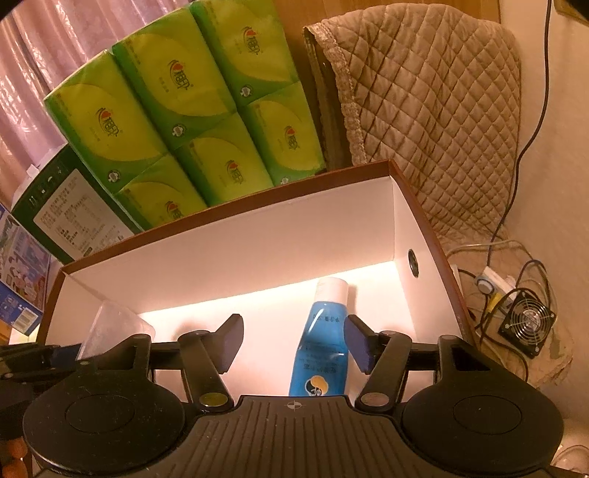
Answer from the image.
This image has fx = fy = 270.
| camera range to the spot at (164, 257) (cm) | 21.9 |
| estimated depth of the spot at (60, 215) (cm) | 26.4 |
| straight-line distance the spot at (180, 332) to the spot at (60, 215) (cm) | 23.0 |
